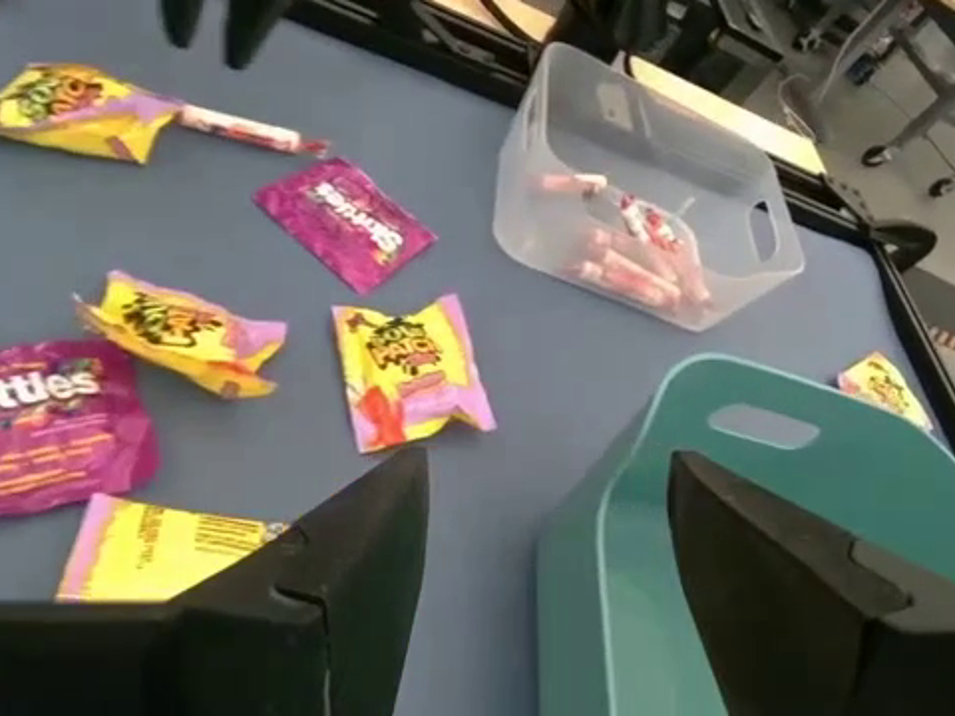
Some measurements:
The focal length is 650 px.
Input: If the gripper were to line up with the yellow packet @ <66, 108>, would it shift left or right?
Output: left
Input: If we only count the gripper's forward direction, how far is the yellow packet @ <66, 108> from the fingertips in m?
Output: 0.238
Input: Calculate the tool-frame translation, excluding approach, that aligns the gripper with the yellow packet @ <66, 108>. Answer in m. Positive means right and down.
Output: -0.219, -0.062
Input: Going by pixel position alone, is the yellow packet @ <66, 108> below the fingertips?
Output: no
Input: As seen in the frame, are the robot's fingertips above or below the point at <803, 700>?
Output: above
